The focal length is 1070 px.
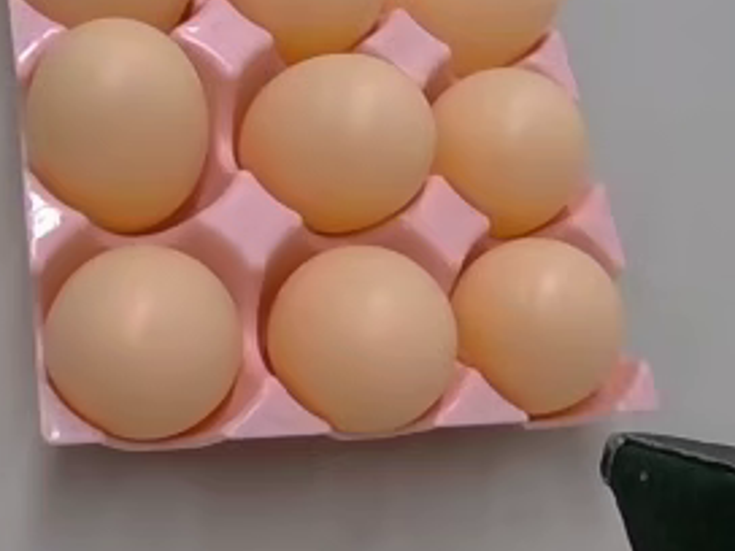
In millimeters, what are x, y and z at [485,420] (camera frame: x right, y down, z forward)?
(25, 31, 230)

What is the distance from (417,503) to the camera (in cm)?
24.5

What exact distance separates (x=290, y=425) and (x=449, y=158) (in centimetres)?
7.6

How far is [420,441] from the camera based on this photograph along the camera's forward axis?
25.4 centimetres

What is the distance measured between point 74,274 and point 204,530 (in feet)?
0.204

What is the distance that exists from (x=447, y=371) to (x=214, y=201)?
62mm

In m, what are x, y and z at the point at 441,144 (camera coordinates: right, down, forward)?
(0.016, -0.029, 0.252)

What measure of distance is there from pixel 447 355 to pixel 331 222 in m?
0.040

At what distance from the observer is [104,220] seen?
0.219 metres

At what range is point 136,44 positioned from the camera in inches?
8.57

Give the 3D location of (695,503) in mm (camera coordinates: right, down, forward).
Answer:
(27, 19, 92)

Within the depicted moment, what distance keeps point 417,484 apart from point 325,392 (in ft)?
0.153

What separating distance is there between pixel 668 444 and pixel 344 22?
0.568 feet

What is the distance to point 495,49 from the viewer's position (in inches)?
10.92

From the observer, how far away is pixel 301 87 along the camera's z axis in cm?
23.7

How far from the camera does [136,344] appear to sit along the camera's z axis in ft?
0.642

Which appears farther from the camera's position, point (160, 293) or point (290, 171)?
point (290, 171)

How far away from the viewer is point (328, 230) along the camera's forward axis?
239 millimetres

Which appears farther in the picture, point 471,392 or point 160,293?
point 471,392

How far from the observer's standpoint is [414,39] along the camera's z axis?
26.6 cm
